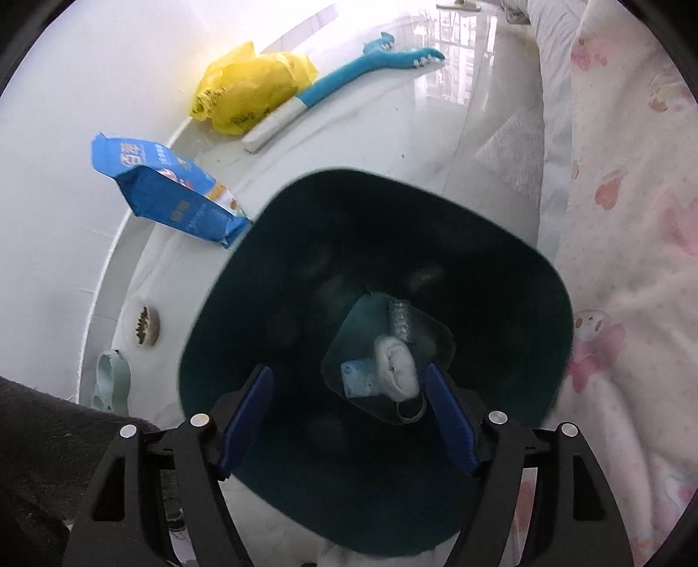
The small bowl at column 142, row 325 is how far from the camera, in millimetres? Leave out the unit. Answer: 532
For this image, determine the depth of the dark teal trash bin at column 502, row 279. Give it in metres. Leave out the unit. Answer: 0.171
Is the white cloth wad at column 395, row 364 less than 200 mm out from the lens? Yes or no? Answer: No.
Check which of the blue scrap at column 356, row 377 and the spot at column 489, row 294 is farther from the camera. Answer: blue scrap at column 356, row 377
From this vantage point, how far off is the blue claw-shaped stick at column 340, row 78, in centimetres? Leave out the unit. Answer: 54.6
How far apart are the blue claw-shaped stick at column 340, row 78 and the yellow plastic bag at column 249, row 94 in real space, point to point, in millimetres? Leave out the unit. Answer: 247
